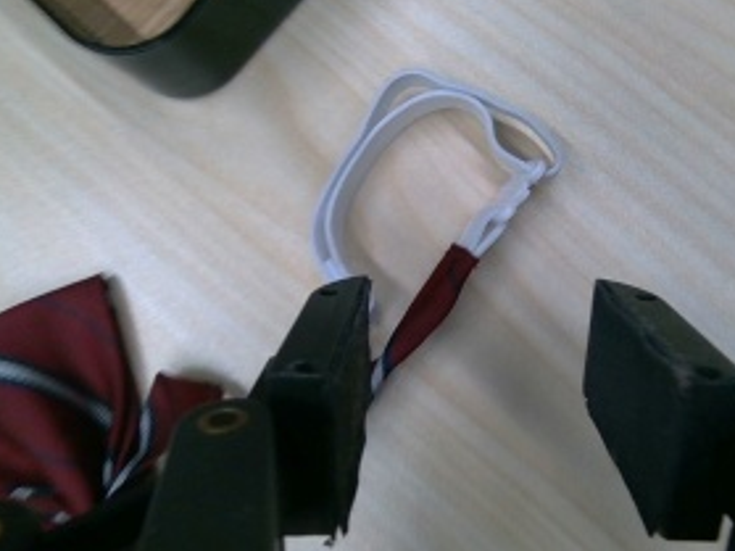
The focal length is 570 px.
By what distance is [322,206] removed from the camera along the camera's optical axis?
14.7 centimetres

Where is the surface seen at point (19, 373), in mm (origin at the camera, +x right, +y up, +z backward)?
(-84, -24, -148)

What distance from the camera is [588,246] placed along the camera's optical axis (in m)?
0.14

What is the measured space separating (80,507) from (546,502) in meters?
0.11

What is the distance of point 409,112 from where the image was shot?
0.14 metres

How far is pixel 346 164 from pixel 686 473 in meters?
0.11

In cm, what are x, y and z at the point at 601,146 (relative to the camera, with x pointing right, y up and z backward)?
(6.0, 3.3, -14.2)

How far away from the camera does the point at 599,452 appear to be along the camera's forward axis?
0.450 ft

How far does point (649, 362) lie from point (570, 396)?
0.07 metres

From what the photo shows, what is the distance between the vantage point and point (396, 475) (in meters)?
0.14

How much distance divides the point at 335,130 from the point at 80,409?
0.10 metres

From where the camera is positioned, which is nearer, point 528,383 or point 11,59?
point 528,383

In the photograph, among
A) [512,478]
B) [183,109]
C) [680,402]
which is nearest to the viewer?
[680,402]

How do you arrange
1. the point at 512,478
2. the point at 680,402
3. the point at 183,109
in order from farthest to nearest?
the point at 183,109 > the point at 512,478 > the point at 680,402

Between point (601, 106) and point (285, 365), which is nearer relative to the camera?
point (285, 365)

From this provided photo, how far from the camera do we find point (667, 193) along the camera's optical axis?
0.14 m

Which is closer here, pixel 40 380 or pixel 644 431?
pixel 644 431

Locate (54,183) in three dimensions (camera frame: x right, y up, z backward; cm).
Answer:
(-8.5, 2.5, -16.6)

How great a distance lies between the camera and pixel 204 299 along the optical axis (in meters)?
0.16

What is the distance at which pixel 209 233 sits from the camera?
15.7cm

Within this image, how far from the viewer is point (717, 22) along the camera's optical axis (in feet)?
0.45

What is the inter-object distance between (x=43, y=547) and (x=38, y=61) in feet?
0.50

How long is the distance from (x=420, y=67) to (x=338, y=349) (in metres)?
0.10
